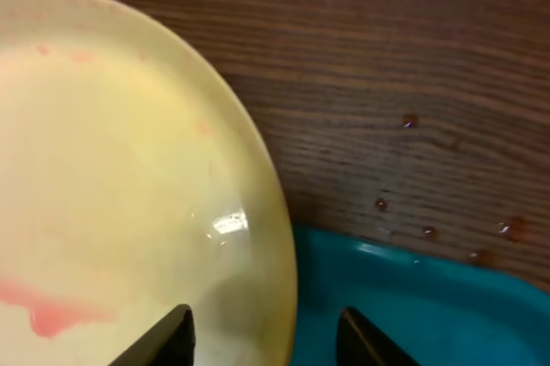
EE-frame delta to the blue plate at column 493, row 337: right by 8.0 cm / down by 2.5 cm / forward by 2.0 cm
